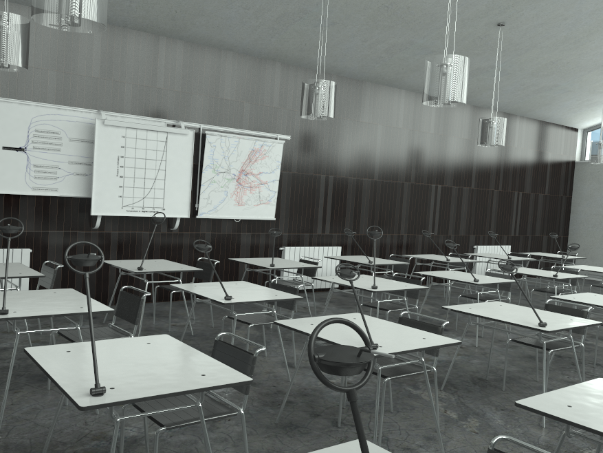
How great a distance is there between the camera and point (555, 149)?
12698 mm

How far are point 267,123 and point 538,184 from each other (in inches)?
264

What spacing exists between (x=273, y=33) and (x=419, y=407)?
516cm

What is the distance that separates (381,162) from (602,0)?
3783mm

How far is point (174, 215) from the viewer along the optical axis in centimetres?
744

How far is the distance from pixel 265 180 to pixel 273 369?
3759 mm

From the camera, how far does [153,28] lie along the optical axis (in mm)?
7264

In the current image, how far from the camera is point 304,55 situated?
8350mm

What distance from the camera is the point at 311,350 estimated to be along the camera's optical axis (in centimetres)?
109

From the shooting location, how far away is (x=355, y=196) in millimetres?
9459

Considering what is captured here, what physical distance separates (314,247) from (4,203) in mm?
4148

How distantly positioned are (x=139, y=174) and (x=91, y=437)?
13.5ft

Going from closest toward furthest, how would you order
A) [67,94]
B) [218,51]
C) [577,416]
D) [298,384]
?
1. [577,416]
2. [298,384]
3. [67,94]
4. [218,51]

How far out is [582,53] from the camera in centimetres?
926

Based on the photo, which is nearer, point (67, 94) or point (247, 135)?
point (67, 94)

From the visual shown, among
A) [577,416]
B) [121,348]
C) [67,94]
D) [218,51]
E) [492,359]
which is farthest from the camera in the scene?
[218,51]

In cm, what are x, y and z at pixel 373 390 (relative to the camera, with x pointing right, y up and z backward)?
(54, -124, -458)

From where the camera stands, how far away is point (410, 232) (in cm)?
1026

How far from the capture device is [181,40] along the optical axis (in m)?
7.60

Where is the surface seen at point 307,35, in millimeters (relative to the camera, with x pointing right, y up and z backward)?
(81, 2449, -7820)

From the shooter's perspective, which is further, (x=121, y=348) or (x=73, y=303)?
(x=73, y=303)

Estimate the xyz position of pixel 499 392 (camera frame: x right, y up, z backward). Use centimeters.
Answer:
(153, -129, -468)

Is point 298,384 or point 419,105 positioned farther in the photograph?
point 419,105
